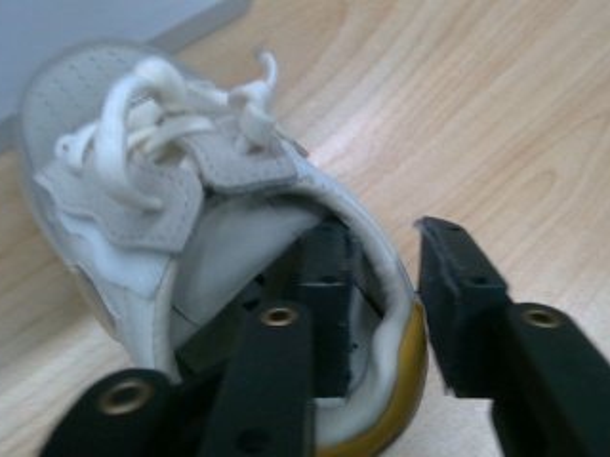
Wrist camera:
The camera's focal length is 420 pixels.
does pixel (48,349) exceed 0.3 m in distance from the camera
(Y/N)
=> N
Which object lies further away from the lens, pixel (164,383) or pixel (113,347)?
=> pixel (113,347)
Could you figure out which of pixel (191,115) and pixel (433,419) is farther away?
=> pixel (433,419)
What depth does the camera see pixel (475,309) at? In m, please. Leave out the unit.
=> 0.071
Judge whether pixel (454,332) lies more than 0.04 m away from the camera. (Y/N)
=> Y
How far is it from pixel (454,332) over to pixel (164,383)? In m, please. Leave out the unit.
=> 0.049
Measure how far pixel (191,115) and pixel (113,347) are from each other. In m, please. Leave out the unit.
=> 0.095
What's the straight distance from pixel (475,309) over to pixel (48,349)? In m, please. Leave out the unit.
=> 0.135
